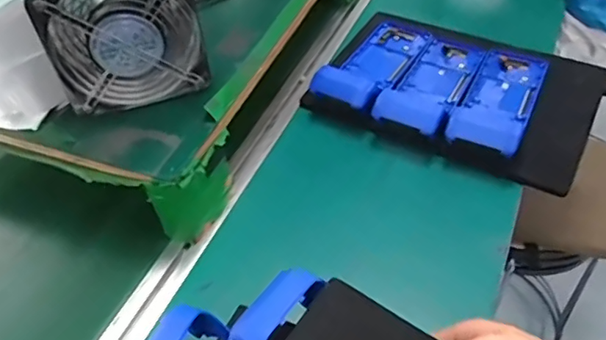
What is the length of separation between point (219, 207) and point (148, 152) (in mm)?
109

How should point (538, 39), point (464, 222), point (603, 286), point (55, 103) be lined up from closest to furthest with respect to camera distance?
point (55, 103) → point (464, 222) → point (538, 39) → point (603, 286)

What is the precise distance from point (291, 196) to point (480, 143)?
0.244m

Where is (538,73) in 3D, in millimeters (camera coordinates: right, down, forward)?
(320, -131, 741)

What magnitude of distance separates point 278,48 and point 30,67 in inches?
10.95

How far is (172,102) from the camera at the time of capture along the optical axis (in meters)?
0.608

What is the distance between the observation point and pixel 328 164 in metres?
0.702

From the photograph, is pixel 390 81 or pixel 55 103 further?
pixel 390 81

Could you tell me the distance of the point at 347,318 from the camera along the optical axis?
424 mm

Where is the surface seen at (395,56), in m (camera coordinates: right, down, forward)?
(0.133, -0.163, 0.784)

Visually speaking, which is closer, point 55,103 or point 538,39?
point 55,103

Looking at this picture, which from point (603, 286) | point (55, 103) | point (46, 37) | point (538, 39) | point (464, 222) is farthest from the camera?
point (603, 286)

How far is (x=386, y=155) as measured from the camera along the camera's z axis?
0.684 meters

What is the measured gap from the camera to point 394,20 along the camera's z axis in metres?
0.865

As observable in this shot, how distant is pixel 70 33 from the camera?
20.73 inches

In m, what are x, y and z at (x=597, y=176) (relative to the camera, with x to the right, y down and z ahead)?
(0.479, 0.011, 0.885)

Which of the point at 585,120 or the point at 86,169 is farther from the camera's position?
the point at 585,120

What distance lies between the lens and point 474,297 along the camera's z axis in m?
0.701

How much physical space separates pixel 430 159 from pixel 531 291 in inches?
34.10

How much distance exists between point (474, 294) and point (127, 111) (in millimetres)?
483

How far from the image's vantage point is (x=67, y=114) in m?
0.596

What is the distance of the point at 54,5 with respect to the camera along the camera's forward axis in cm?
49.8

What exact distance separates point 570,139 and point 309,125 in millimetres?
322
